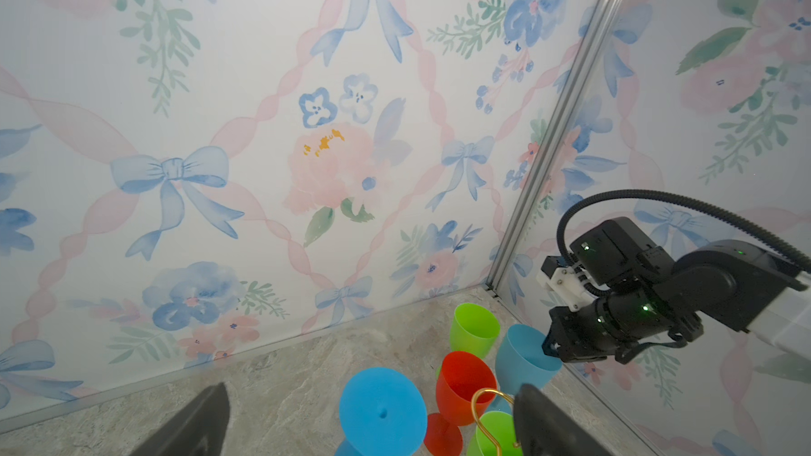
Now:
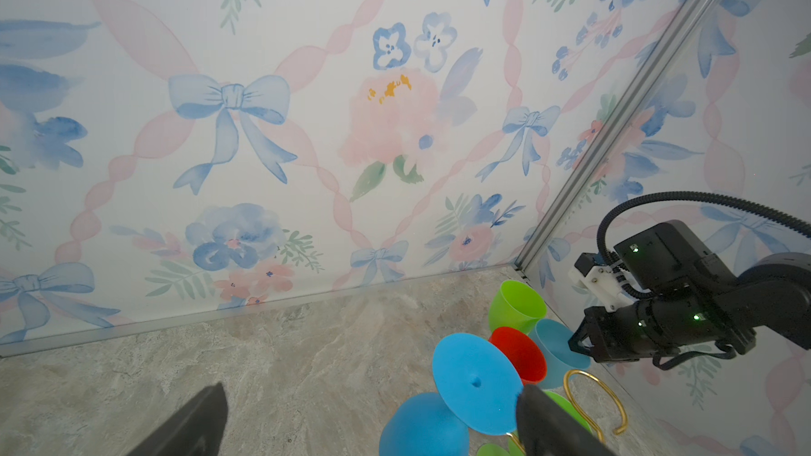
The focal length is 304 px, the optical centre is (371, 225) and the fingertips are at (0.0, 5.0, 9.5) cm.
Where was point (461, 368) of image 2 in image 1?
[367, 402]
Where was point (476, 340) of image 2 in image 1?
[387, 373]
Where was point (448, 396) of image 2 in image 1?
[350, 431]
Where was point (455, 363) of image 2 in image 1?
[361, 398]
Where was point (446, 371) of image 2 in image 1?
[351, 407]
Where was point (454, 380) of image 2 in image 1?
[359, 415]
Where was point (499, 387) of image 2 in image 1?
[405, 414]
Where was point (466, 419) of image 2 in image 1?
[365, 451]
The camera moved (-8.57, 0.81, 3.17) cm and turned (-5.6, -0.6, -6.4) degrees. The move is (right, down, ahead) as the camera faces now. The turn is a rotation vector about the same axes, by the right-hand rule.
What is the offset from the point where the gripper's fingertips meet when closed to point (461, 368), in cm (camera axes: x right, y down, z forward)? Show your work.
Same point in image 1: (367, 402)
Lens distortion: small
Corrected for the turn = (367, 402) rotated by (5.6, 0.6, 6.4) degrees = (353, 363)
Shift in x = 353 - 461 = -108 px
Pixels from centre = 353 - 371 = -18 px
Depth = (focal length * move right - pixels from centre * move ahead) / shift = (304 * (-8.57) - (-18) * 3.17) / (-108) = (-2605.28 - (-57.06)) / (-108) = -2548.22 / (-108) = 23.6 cm
Right of the camera ~ 7.0 cm
Down from the camera ~ 10.4 cm
Offset = (right, down, depth) - fingertips = (7.0, 10.4, 23.6) - (0.0, 5.0, 9.5) = (7.0, 5.4, 14.1) cm
Would closing now pinch that exact spot? no
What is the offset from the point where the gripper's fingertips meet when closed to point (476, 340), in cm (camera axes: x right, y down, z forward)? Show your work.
Same point in image 1: (387, 373)
Lens distortion: small
Corrected for the turn = (387, 373) rotated by (5.6, 0.6, 6.4) degrees = (375, 339)
Shift in x = 375 - 476 = -101 px
Pixels from centre = 375 - 371 = 4 px
Depth = (focal length * move right - pixels from centre * move ahead) / shift = (304 * (-8.57) - 4 * 3.17) / (-101) = (-2605.28 - 12.68) / (-101) = -2617.96 / (-101) = 25.9 cm
Right of the camera ~ 9.0 cm
Down from the camera ~ 9.2 cm
Offset = (right, down, depth) - fingertips = (9.0, 9.2, 25.9) - (0.0, 5.0, 9.5) = (9.0, 4.2, 16.4) cm
Would closing now pinch that exact spot? no
